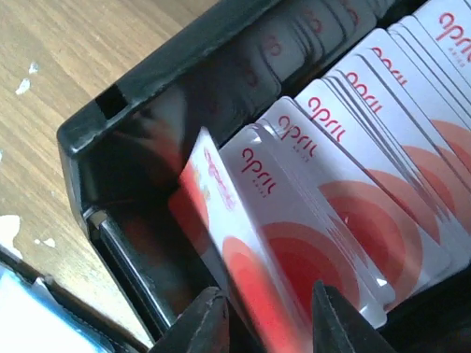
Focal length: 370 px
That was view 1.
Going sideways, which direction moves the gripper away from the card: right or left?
Left.
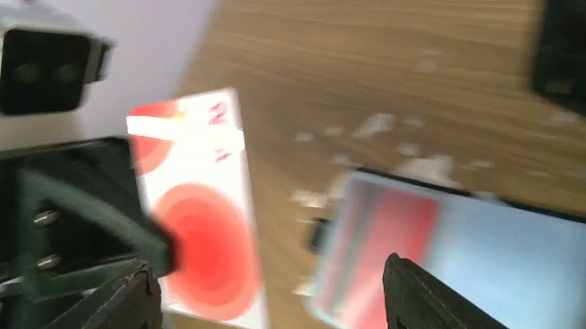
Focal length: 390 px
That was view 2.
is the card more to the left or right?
Left.
